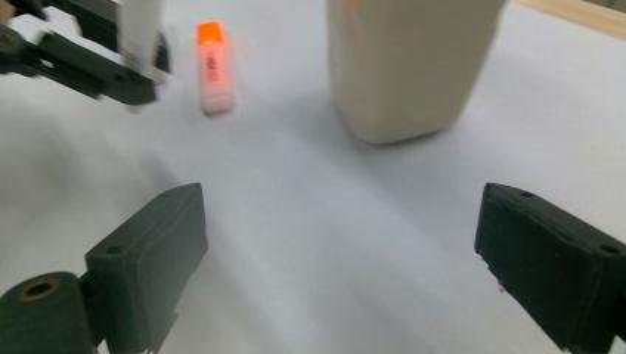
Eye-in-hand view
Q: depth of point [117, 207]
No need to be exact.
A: roughly 20 centimetres
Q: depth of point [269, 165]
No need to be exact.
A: roughly 22 centimetres
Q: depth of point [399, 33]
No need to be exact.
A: roughly 15 centimetres
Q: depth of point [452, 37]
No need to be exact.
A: roughly 16 centimetres
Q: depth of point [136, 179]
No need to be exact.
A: roughly 22 centimetres
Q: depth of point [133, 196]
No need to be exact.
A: roughly 21 centimetres
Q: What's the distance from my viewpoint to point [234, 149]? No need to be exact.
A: roughly 23 centimetres
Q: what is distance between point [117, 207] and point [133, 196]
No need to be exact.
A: roughly 1 centimetre
